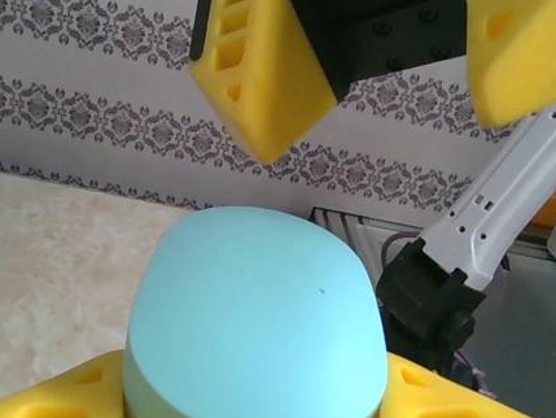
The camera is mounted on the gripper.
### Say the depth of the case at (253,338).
7.0 centimetres

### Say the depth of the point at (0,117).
70.0 centimetres

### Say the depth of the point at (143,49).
66.6 centimetres

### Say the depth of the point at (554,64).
10.6 centimetres

